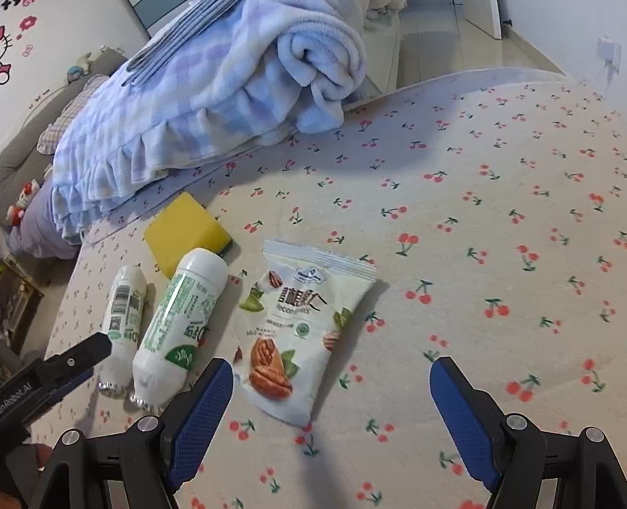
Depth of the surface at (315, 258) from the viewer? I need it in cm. Around 18.5 cm
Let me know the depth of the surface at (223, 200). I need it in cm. Around 29.1 cm
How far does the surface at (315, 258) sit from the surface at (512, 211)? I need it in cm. Around 13.2 cm
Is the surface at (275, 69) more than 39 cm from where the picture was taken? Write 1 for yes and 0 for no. 0
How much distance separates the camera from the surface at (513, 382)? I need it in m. Around 0.111 m
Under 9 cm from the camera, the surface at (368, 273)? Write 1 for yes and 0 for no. 0
